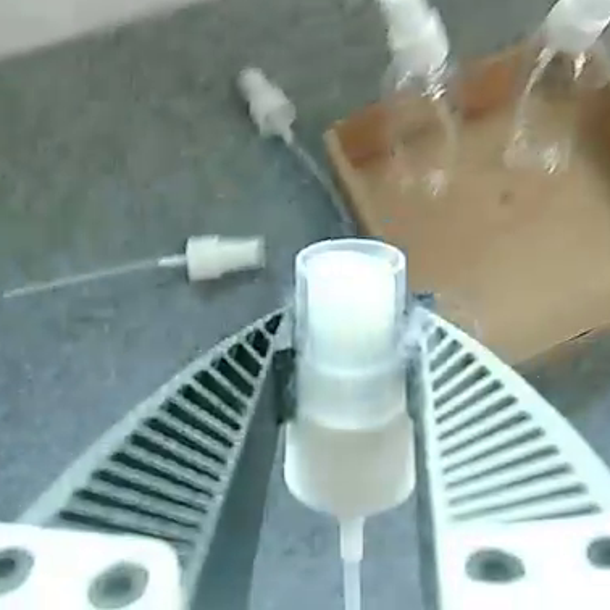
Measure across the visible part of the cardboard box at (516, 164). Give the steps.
Actual size ≈ 15.8 cm
Edge pixels: (470, 71), (603, 338)
Apparent size = √((603 − 470)² + (338 − 71)²) = 298 px
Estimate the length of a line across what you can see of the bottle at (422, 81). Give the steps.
Actual size ≈ 3.1 cm
Edge pixels: (384, 86), (453, 78)
Apparent size = √((453 − 384)² + (86 − 78)²) = 69 px
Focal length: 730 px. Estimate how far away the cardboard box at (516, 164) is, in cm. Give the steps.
Depth = focal length × actual size / apparent size = 730 × 15.8 / 298 = 38.7 cm
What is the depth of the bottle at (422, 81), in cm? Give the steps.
Depth = focal length × actual size / apparent size = 730 × 3.1 / 69 = 32.8 cm
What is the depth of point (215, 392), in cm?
11.3
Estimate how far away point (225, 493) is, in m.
0.092
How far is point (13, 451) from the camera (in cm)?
36.5
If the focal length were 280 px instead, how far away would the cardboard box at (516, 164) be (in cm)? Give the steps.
Depth = focal length × actual size / apparent size = 280 × 15.8 / 298 = 14.8 cm
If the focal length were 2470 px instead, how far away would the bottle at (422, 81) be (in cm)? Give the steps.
Depth = focal length × actual size / apparent size = 2470 × 3.1 / 69 = 111.0 cm
